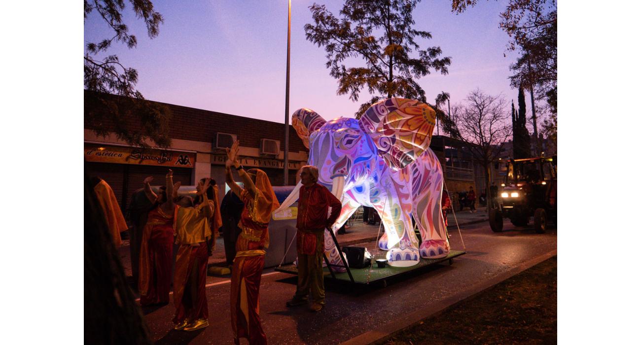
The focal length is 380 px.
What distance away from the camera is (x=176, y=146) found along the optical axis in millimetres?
14367

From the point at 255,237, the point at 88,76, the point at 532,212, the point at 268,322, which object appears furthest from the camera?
the point at 532,212

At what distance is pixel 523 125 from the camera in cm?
1995

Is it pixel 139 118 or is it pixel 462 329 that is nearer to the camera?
pixel 462 329

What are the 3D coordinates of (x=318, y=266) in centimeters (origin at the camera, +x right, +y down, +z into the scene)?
(-3, 116, 470)

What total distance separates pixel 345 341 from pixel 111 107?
642 cm

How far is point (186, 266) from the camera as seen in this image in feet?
13.0

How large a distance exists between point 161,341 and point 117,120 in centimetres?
528

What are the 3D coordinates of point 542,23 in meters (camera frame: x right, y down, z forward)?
(3.84, -2.58, 6.63)

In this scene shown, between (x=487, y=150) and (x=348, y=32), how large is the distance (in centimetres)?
1248

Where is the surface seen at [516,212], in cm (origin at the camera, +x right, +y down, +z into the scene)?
(657, 133, 1284)

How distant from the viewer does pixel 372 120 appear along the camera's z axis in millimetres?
6262

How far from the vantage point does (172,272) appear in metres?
5.95

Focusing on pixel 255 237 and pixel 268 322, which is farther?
pixel 268 322

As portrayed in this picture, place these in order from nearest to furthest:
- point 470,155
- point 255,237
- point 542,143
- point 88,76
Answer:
1. point 255,237
2. point 88,76
3. point 542,143
4. point 470,155

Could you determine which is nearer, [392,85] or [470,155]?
[392,85]

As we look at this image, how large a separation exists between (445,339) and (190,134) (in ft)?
43.9

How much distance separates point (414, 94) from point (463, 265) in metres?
7.54

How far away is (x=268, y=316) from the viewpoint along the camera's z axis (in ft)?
14.5

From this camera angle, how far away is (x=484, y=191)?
110 ft

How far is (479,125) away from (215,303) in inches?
792

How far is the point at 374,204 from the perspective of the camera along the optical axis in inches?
258

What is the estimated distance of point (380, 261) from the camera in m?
6.37
